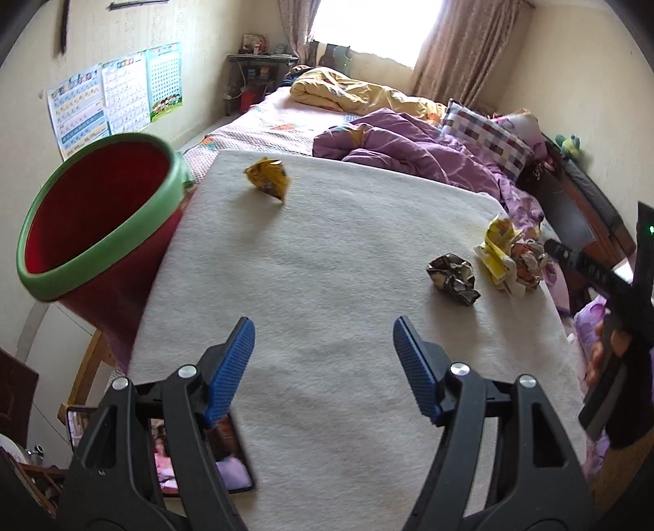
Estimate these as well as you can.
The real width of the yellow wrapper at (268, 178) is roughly 1.6 inches.
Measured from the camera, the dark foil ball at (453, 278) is 8.9 inches away.
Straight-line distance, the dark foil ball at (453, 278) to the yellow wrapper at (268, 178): 8.7 inches.
